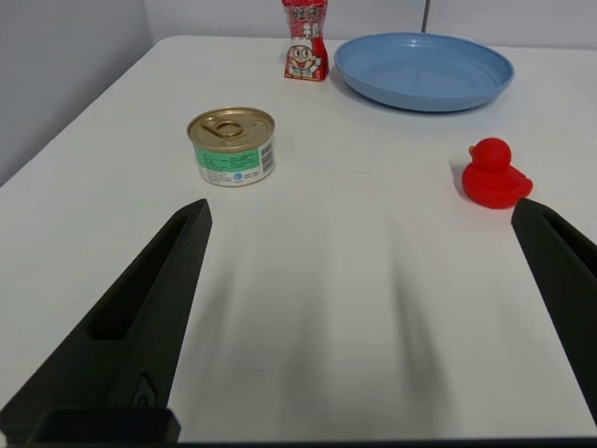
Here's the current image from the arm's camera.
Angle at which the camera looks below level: 41 deg
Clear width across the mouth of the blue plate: 18.6 centimetres
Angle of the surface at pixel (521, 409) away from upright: 90 deg
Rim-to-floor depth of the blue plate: 2.3 centimetres
